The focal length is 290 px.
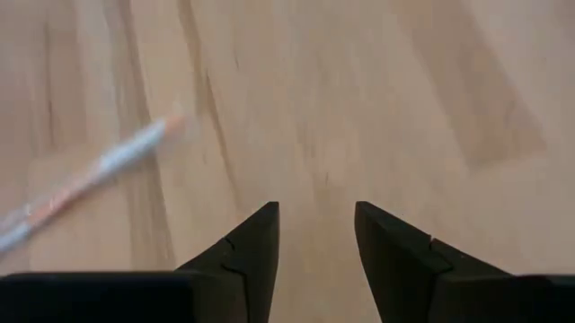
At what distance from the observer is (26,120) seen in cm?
21.1

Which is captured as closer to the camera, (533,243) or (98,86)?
(533,243)

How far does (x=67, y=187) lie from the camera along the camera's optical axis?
194 millimetres

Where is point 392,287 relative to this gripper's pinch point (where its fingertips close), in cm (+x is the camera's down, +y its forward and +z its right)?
(1.4, -3.3, 1.7)

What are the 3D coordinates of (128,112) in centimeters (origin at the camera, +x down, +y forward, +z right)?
(-3.6, 20.5, -11.4)

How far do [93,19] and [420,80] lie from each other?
0.253 metres

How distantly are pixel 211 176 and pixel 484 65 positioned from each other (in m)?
0.191

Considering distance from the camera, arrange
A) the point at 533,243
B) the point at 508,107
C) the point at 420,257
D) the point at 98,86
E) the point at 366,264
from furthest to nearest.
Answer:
1. the point at 98,86
2. the point at 508,107
3. the point at 533,243
4. the point at 366,264
5. the point at 420,257

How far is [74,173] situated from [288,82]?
158 millimetres

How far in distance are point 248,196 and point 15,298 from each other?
145mm

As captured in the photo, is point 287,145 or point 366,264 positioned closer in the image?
point 366,264

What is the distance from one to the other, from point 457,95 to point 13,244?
0.301 meters

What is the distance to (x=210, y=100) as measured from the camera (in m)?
0.201

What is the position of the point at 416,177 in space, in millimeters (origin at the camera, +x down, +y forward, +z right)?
(8, 174, 76)

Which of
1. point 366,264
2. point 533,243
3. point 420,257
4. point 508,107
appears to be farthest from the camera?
point 508,107

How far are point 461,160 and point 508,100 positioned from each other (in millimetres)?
51

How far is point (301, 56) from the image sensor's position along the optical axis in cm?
20.3

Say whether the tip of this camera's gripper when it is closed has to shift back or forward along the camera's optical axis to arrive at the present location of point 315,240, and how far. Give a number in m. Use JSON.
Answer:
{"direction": "forward", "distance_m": 0.061}

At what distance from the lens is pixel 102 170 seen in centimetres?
19.5

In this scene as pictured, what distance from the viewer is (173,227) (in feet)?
0.591

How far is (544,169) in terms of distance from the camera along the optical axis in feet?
0.549

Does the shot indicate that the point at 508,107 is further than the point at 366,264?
Yes

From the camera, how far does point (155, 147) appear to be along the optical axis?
0.195 metres

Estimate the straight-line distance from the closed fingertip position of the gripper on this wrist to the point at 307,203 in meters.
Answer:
0.067

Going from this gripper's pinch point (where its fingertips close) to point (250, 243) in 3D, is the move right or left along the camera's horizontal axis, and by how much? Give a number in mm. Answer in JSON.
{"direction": "left", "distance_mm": 20}

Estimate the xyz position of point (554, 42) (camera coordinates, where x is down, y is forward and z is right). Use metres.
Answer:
(-0.078, 0.186, 0.171)

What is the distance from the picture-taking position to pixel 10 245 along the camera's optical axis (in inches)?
7.35
